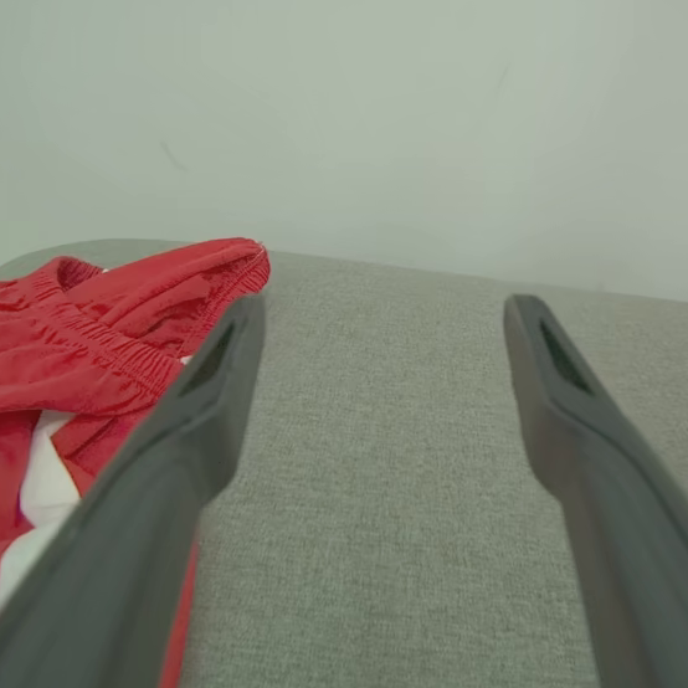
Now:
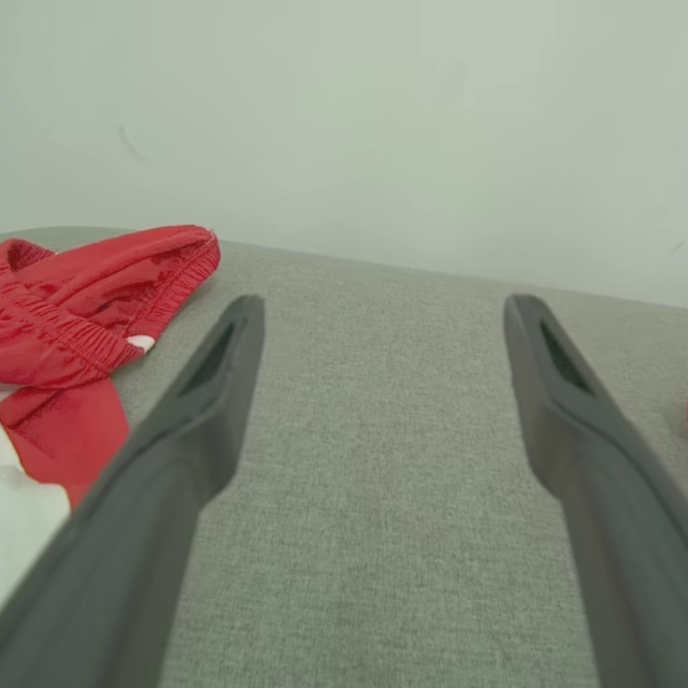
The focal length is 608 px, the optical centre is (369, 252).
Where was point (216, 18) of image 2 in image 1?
[255, 21]
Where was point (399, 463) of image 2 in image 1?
[473, 492]
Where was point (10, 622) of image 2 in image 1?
on the gripper
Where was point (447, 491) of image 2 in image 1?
[527, 522]
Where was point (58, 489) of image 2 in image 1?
hidden
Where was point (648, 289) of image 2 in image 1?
out of view
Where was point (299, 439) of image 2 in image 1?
[366, 465]
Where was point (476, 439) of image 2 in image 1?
hidden
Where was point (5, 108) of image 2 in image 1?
[46, 120]
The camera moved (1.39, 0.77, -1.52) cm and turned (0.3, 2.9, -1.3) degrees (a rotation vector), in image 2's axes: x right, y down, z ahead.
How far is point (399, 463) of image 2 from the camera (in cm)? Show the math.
Match in image 1: (473, 492)
Lens distortion: small
Corrected for the turn = (473, 492) rotated by (-0.3, -2.9, 1.3) degrees = (436, 496)
Shift in x = 436 - 399 = 37 px
Pixels from centre = 436 - 369 = 67 px
Depth = (focal length * move right - pixels from centre * move ahead) / shift = (608 * 1.39 - 67 * (-1.52)) / 37 = (845.12 - (-101.84)) / 37 = 946.96 / 37 = 25.6 cm
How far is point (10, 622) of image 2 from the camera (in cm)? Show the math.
Match in image 1: it moves with the camera, so can't triangulate
Depth ≈ 5.5 cm
